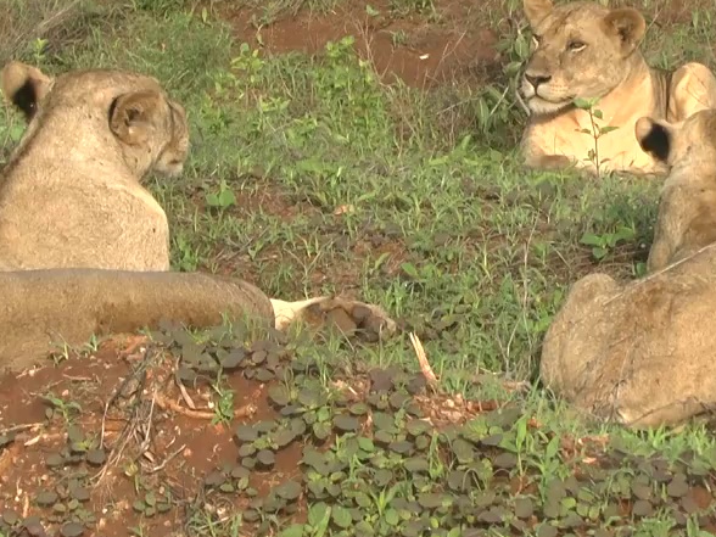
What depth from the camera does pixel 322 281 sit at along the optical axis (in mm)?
14854

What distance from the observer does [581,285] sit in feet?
42.1

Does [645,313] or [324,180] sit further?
[324,180]

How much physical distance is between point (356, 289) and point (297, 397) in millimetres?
4431

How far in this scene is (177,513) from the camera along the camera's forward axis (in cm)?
993

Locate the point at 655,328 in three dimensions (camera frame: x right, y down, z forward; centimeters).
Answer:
(87, 17, 1211)

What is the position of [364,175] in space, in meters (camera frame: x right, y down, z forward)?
(0.03, -0.37, 16.52)

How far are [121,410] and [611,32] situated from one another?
361 inches

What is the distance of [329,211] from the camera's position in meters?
15.9

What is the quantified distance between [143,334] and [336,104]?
9.89m

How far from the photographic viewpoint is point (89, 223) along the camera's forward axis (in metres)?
13.6

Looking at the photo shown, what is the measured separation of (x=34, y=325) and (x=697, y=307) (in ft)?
7.27

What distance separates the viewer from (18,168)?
13776 mm

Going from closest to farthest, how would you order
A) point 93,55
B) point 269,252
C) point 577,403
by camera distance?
point 577,403 < point 269,252 < point 93,55

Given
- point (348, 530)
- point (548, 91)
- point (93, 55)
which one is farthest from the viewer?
point (93, 55)

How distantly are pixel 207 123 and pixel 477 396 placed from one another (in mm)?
8779

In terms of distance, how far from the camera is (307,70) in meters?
22.1

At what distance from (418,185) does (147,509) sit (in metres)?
6.51

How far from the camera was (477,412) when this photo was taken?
34.9 ft

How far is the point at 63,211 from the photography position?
13593 millimetres

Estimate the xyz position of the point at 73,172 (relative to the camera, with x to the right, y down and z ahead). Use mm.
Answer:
(-942, -319, 13763)

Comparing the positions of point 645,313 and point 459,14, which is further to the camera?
point 459,14

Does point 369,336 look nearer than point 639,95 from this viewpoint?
Yes
